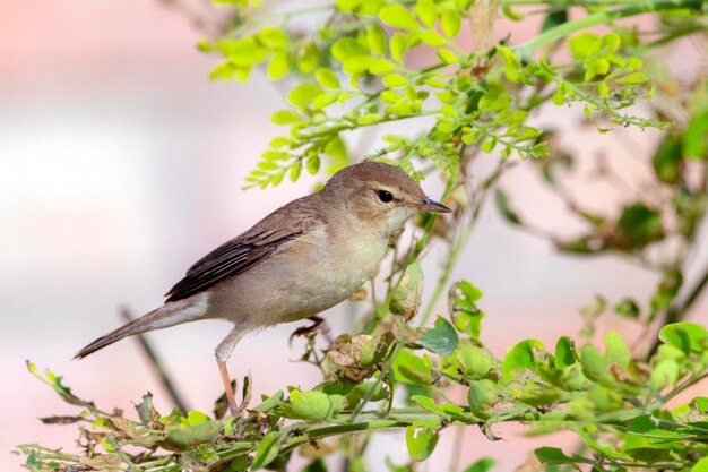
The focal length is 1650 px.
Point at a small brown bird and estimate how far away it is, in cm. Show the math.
Location: (290, 260)
Endpoints: (76, 355), (419, 186)
Size in pixels = sqrt((419 - 76)**2 + (355 - 186)**2) = 382 px
Real size ~ 11.5 cm
Depth = focal length * real size / size in pixels = 1650 * 11.5 / 382 = 49.7 cm
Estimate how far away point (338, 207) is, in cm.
50.3
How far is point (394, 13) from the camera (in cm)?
39.1
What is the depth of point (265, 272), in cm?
49.9
